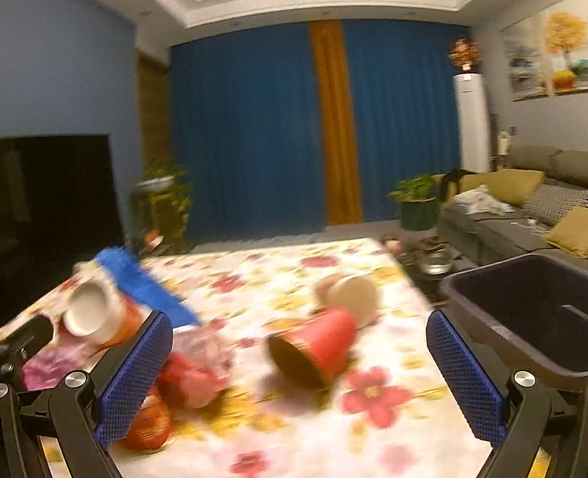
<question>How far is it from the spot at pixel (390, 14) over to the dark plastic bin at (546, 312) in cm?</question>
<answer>333 centimeters</answer>
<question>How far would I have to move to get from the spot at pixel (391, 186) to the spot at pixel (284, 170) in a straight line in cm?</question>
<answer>112 centimeters</answer>
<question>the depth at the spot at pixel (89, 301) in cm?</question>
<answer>22 centimeters</answer>
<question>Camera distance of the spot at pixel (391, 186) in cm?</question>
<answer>311 centimeters</answer>
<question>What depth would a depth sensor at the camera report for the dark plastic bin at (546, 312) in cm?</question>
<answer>33 centimeters</answer>
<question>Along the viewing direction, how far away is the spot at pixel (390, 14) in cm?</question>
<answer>250 centimeters</answer>
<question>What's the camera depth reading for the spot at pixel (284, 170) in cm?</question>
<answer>313 centimeters</answer>
